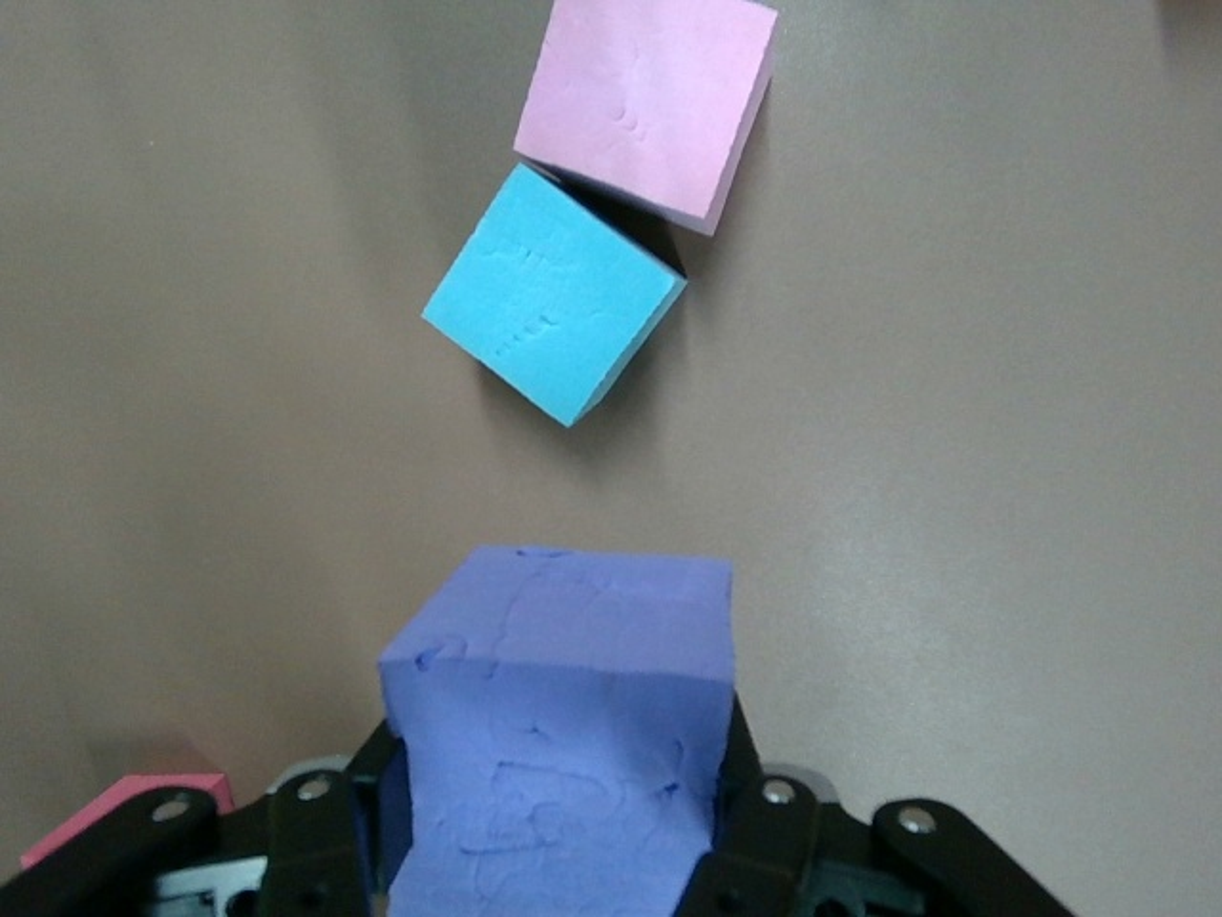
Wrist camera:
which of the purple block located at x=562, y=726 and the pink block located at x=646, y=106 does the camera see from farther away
I think the pink block.
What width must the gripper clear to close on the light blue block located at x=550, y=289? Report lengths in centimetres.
Looks like 6.3 centimeters.
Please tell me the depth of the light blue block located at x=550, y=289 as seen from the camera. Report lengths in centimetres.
23.2 centimeters, roughly.
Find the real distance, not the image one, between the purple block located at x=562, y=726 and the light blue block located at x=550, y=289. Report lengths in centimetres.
14.8 centimeters
